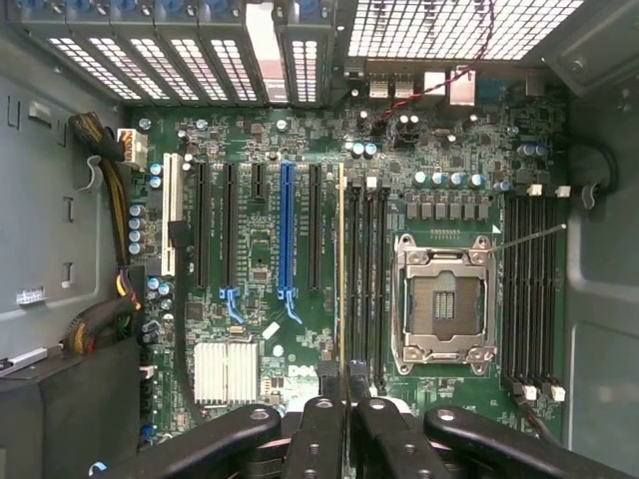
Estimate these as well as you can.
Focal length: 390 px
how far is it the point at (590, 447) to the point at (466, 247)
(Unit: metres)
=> approximately 0.160m
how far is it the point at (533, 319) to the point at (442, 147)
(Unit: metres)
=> approximately 0.143m
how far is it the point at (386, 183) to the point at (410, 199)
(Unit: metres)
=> approximately 0.031m
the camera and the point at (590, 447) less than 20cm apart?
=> no
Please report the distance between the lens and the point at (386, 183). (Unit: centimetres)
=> approximately 26.8cm
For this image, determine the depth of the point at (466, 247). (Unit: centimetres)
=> approximately 28.8cm
